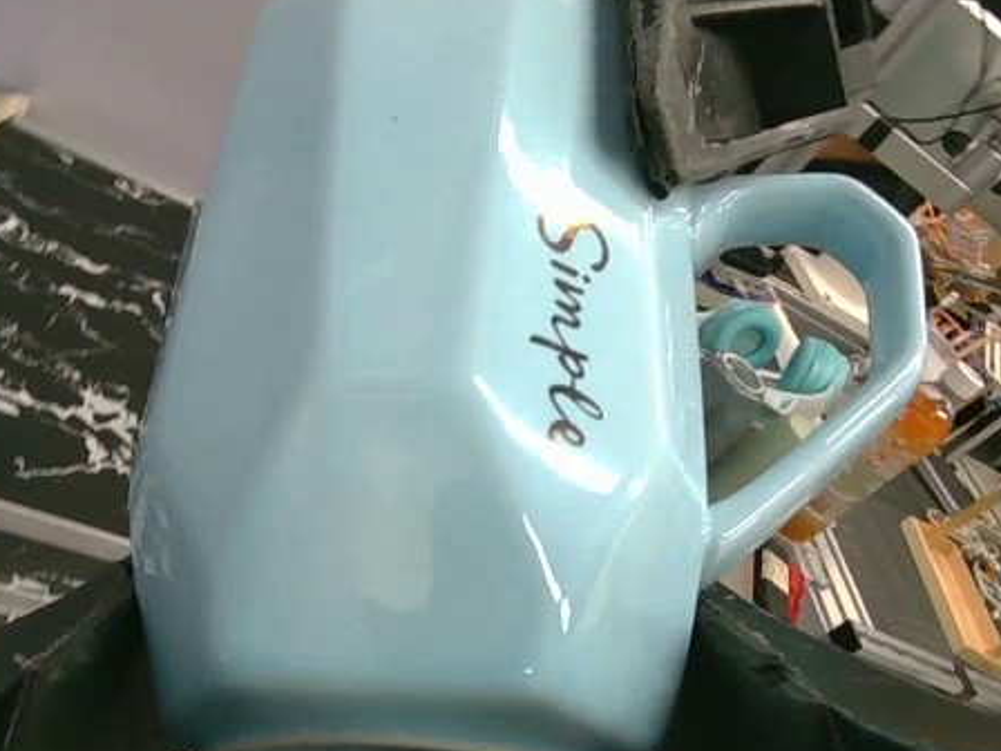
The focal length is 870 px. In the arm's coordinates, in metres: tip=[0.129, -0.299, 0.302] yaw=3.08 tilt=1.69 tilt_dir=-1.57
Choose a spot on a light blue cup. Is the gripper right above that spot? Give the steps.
Light blue cup: pixel (425, 533)
Where the gripper would land: (425, 559)
Error right in the picture ≈ -0.023 m
Error up in the picture ≈ -0.037 m, ignoring height (the point only appears above the landing spot because of the viewpoint)
Picture right, in the arm's axes = (cos(yaw), sin(yaw)) = (cos(3.08), sin(3.08)) = (-0.998, 0.062)
Picture up, in the arm's axes = (-sin(yaw), cos(yaw)) = (-0.062, -0.998)
Move = error right · picture right + error up · picture up = -0.023 · (-0.998, 0.062) + (-0.037) · (-0.062, -0.998) = (0.025, 0.036) m
Goal = tip + move = (0.129, -0.299) + (0.025, 0.036) = (0.154, -0.263) m
Distance to move = √(0.025² + 0.036²) = 0.044 m
Lined up (within 0.02 m)? 0.044 ≥ 0.02, so no
